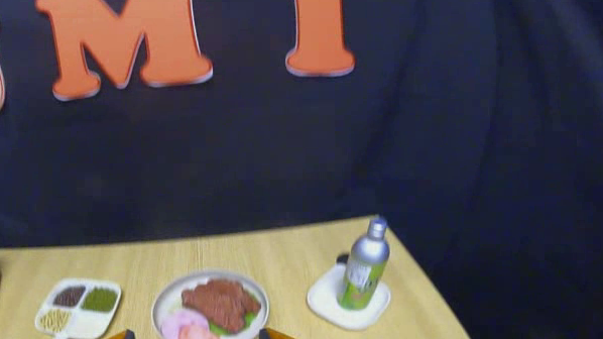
Operator: What distance separates the surface at column 234, row 273 from the divided tray at column 79, row 310? Answer in inches.
Robot: About 12.2 inches
Operator: What distance separates the food plate at column 211, row 313 from the surface at column 349, row 311? Answer in inches.
Robot: About 9.4 inches
Operator: What distance separates the surface at column 171, row 86 from the bottle at column 364, row 264? Answer in inches.
Robot: About 20.9 inches
Operator: What distance separates the surface at column 352, row 293 from the surface at column 1, row 239? Answer in inches.
Robot: About 42.0 inches
Operator: What distance separates the surface at column 165, row 310 from the surface at column 346, row 82? Answer in inches.
Robot: About 25.1 inches
Operator: Distance of the bottle at column 364, row 264 from the lens? Answer in inches.
Robot: About 18.8 inches
